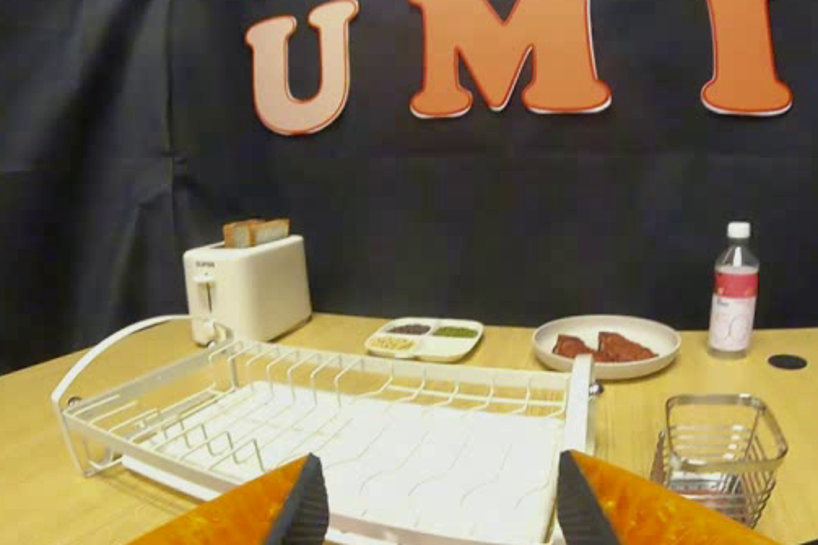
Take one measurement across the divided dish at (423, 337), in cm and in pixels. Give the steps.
Actual size ≈ 15.4 cm
Edge pixels: (366, 340), (480, 340)
Apparent size = 480 − 366 = 114 px
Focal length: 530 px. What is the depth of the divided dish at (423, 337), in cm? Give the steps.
Distance = focal length × actual size ÷ apparent size = 530 × 15.4 ÷ 114 = 71.6 cm
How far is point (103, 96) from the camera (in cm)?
94.9
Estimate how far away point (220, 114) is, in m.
1.055
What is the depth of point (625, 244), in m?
0.807
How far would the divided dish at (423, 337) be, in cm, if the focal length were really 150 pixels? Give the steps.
Distance = focal length × actual size ÷ apparent size = 150 × 15.4 ÷ 114 = 20.3 cm
